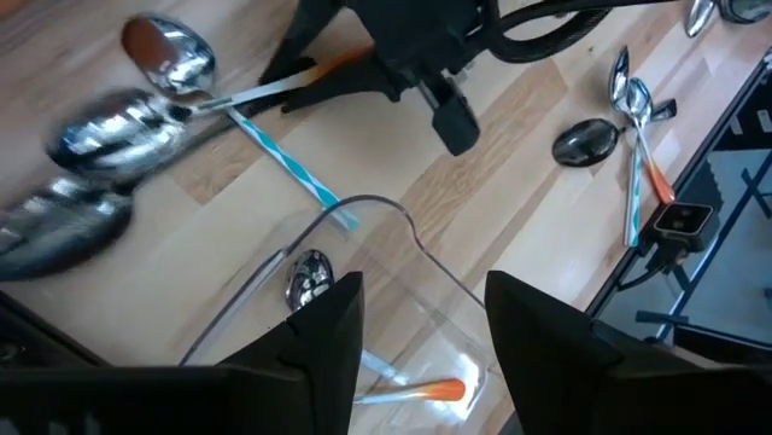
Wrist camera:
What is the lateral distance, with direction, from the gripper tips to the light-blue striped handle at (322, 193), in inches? 2.3 inches to the left
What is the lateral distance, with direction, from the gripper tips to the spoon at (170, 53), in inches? 5.4 inches to the left
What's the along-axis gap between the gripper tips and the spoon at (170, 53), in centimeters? 14.4 centimeters
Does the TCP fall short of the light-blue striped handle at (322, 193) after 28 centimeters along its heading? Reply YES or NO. NO
